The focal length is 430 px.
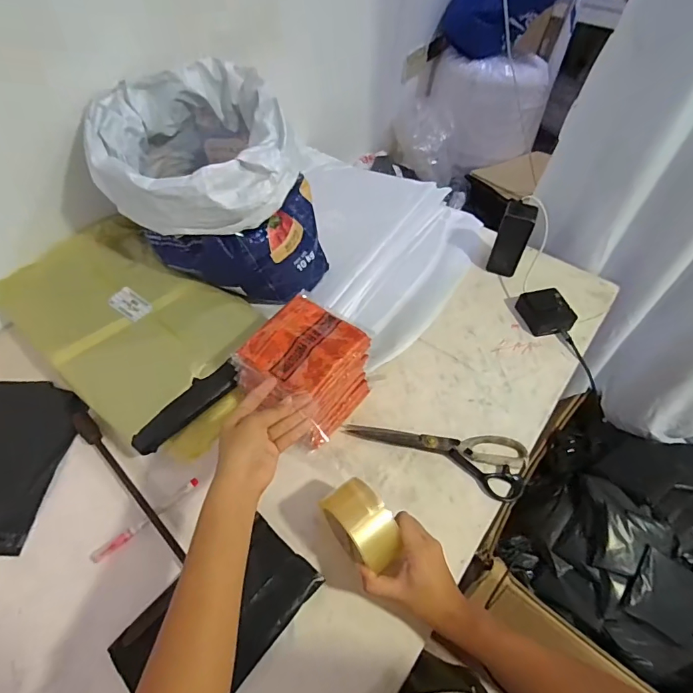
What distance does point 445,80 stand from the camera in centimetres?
133.7

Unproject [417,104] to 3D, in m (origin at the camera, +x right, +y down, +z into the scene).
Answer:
(0.228, -0.777, 1.390)

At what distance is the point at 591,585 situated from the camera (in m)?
0.852

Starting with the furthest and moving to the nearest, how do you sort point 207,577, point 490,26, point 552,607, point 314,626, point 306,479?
1. point 490,26
2. point 552,607
3. point 306,479
4. point 314,626
5. point 207,577

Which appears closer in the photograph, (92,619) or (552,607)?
(92,619)

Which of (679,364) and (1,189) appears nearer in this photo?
(1,189)

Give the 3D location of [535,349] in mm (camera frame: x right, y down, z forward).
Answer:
(317, 5, 726)

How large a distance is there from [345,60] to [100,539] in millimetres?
1215

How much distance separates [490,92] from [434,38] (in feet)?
0.804

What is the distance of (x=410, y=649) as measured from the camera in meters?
0.469

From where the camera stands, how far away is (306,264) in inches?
28.93

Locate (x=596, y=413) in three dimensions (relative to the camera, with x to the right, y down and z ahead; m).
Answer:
(0.628, 0.169, 1.088)

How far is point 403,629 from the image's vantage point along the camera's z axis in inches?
18.84

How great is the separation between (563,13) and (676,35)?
4.638 ft

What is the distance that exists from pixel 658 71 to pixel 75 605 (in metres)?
1.033

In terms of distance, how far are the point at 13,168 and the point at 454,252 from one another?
2.457ft

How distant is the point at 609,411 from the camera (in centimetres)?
108.4

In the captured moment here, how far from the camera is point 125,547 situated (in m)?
0.528

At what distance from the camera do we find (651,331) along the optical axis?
94.3cm

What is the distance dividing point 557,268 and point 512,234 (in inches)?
5.13

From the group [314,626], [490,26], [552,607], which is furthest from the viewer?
[490,26]

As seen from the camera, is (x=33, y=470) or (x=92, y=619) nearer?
(x=92, y=619)

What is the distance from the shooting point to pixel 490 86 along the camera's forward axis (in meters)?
1.323
